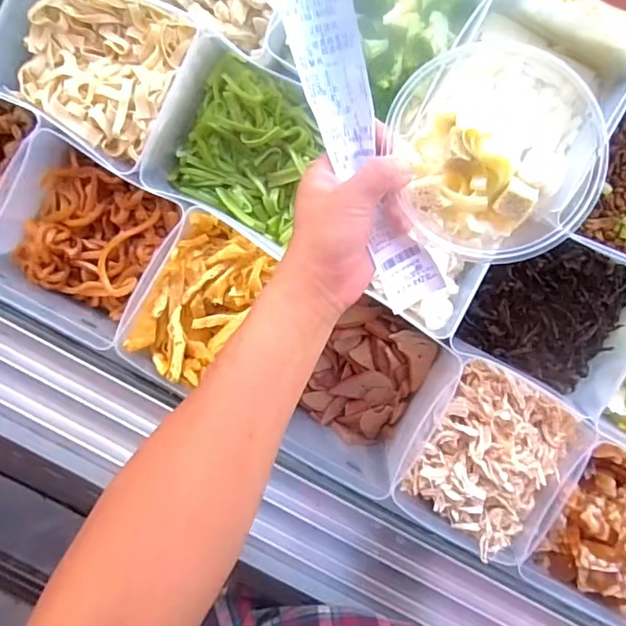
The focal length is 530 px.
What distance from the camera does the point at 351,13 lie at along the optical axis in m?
0.373

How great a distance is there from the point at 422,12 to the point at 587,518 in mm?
586

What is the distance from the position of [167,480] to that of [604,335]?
1.711ft

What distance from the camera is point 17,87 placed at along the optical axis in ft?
1.778

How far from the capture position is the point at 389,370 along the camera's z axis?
27.45 inches

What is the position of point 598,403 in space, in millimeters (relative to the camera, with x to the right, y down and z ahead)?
(330, 104, 608)

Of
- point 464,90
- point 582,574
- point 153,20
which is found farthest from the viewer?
point 582,574

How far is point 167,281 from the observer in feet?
1.831

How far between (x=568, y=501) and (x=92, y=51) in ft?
2.290

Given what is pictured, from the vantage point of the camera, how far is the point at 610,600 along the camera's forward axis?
660mm

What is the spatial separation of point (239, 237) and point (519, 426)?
38.0 cm

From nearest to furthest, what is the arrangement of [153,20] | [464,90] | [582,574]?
1. [153,20]
2. [464,90]
3. [582,574]

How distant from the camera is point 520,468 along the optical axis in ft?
1.978

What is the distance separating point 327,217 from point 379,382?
355 mm

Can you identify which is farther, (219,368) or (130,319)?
(130,319)

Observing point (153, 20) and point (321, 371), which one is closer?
point (153, 20)

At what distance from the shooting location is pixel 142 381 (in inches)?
24.09

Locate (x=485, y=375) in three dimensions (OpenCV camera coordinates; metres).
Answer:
(0.200, 0.072, 0.617)

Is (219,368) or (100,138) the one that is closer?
(219,368)

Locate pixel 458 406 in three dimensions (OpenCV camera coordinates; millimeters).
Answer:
(166, 106, 612)

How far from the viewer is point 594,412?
603 mm

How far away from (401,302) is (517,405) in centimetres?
24.0

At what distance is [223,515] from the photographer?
350mm
